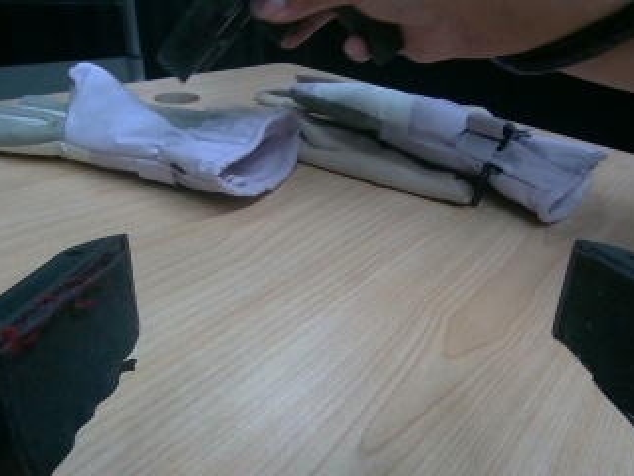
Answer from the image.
1. Which of these is closer to the viewer: the spot at (476, 215) or the spot at (611, 193)?
spot at (476, 215)
2. From the spot at (242, 449), how far is the spot at (218, 159)? Answer in centimetres. Roughly is fine.
16
3. I want the depth gap: how far behind the spot at (242, 449) is the spot at (199, 354)? Answer in centimetres. Roughly is fine.
3
4. Say how far the spot at (228, 330) is from the spot at (262, 147). Answer in centimetres. Roughly is fine.
15
5. Does the spot at (218, 159) lie farther from the camera than the spot at (262, 147)?
No.
6. Kindly provide the distance between the spot at (611, 193) and the spot at (476, 215). Answer in centimetres. Roughly is fine.
13
7. Depth of the spot at (228, 330) from the viewer? Answer in centimetres. Roughly is fine.
18
